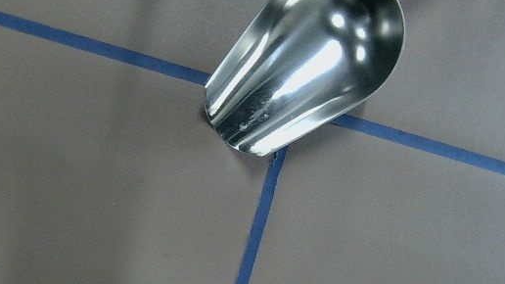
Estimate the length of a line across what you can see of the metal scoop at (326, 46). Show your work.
Real size ~ 9.7 cm
Edges: (268, 1), (378, 87)
Apparent size = sqrt((378 - 268)**2 + (87 - 1)**2) = 140 px
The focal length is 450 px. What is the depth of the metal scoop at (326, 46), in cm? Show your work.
Distance from the camera = focal length * real size / apparent size = 450 * 9.7 / 140 = 31.2 cm
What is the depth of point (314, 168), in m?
0.352
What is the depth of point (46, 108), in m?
0.340
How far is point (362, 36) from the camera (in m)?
0.316
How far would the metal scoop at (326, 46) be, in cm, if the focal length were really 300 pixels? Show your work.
Distance from the camera = focal length * real size / apparent size = 300 * 9.7 / 140 = 20.8 cm
